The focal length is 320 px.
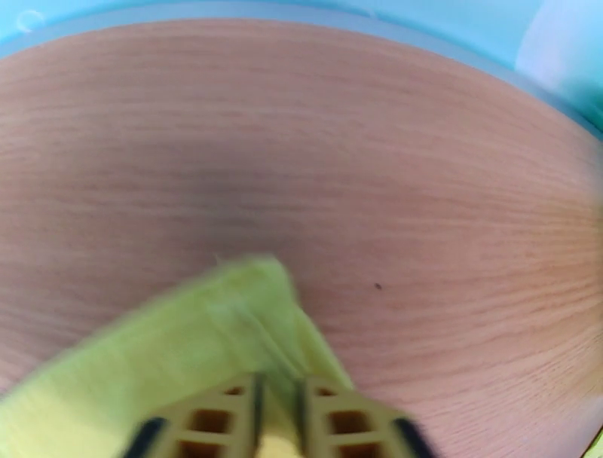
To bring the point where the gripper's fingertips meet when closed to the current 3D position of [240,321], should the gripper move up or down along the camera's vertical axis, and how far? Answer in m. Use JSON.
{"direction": "up", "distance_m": 0.020}

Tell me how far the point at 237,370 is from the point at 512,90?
0.214 meters

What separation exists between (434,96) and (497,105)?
4.9 cm

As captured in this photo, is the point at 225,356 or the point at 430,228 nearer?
the point at 225,356

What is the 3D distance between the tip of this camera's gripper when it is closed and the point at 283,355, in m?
0.011

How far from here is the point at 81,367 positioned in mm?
91

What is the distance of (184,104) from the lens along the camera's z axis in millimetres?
118

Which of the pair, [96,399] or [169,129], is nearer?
[96,399]

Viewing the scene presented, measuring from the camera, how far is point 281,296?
0.338ft

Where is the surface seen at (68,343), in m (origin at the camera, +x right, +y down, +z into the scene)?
(-0.086, 0.045, 0.097)

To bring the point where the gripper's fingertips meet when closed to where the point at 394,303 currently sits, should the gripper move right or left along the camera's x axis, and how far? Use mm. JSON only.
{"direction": "right", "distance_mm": 39}

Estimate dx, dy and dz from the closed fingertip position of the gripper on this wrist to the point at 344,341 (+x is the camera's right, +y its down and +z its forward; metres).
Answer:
(0.019, -0.009, 0.018)

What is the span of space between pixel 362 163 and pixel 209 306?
3.08 inches

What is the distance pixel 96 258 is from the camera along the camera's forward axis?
104 millimetres

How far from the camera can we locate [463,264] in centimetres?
11.8

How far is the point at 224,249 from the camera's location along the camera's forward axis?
4.31 inches

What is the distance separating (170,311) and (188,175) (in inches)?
1.95

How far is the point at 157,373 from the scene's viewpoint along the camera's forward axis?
0.304ft

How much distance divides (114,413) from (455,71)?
0.226m

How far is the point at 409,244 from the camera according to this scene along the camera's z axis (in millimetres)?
117

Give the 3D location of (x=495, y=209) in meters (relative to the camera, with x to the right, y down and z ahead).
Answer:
(0.100, -0.011, 0.124)

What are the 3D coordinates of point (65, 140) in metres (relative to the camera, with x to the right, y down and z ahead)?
(-0.098, -0.041, 0.110)

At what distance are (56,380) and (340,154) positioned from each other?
0.482ft

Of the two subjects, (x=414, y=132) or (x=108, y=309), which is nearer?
(x=108, y=309)

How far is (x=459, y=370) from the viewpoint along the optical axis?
110 mm
